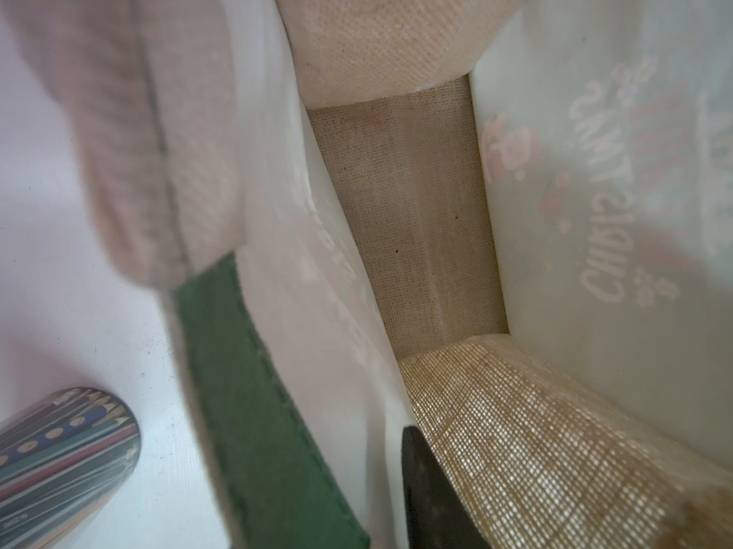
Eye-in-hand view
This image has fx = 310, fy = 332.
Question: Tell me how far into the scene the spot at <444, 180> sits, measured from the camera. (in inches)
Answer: The depth is 10.3 inches.

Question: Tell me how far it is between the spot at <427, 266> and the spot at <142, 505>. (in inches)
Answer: It's about 11.4 inches.

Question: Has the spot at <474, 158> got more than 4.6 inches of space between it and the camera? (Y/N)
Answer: Y

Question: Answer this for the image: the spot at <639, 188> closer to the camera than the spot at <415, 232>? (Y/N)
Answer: Y

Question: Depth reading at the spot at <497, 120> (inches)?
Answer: 8.8 inches from the camera.

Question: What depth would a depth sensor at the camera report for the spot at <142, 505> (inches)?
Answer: Around 9.7 inches.

